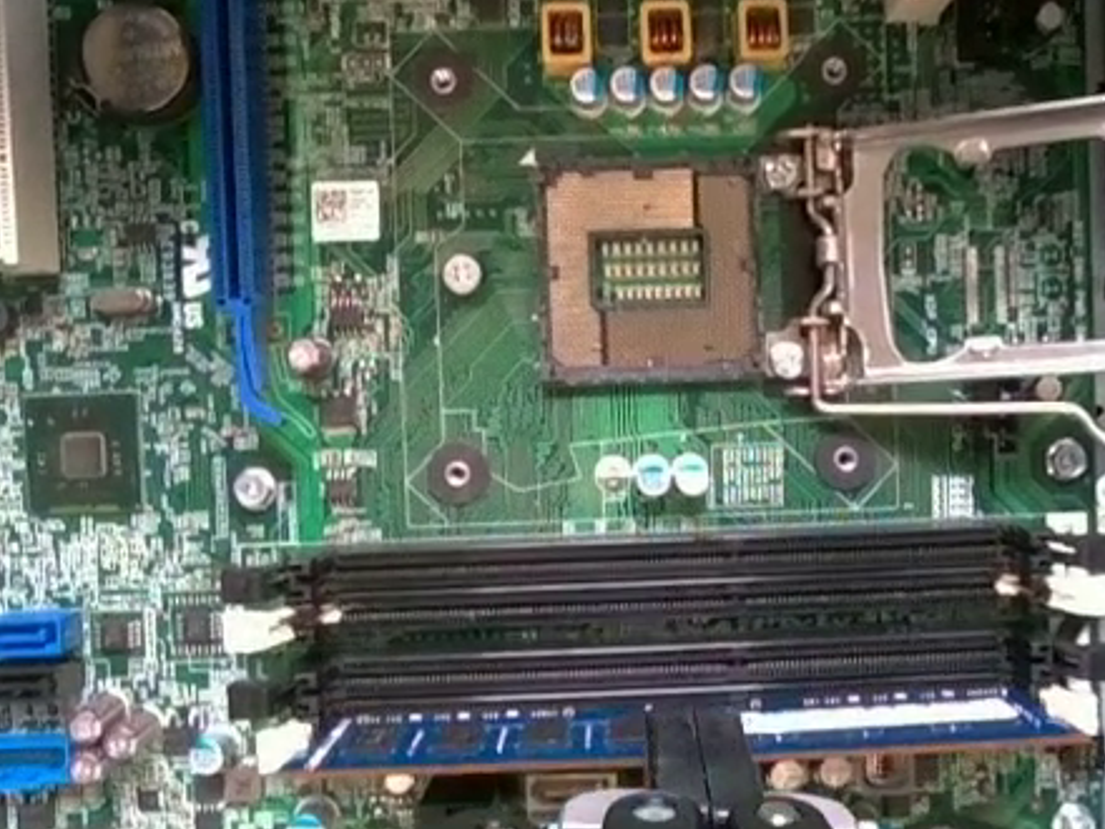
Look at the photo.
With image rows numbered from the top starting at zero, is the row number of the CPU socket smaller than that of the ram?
yes

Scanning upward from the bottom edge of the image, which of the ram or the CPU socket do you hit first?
the ram

